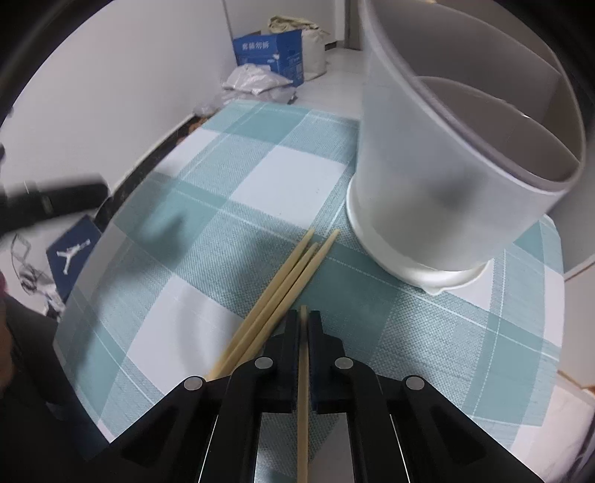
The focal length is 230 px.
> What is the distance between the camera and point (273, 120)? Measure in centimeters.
~21.8 centimeters.
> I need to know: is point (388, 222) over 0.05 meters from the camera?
Yes.
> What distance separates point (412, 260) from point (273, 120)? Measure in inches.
~8.1 inches.
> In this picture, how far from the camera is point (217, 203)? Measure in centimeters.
~17.0 centimeters.
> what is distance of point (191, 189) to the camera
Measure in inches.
~7.1 inches.
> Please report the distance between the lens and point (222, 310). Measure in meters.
~0.133 meters.
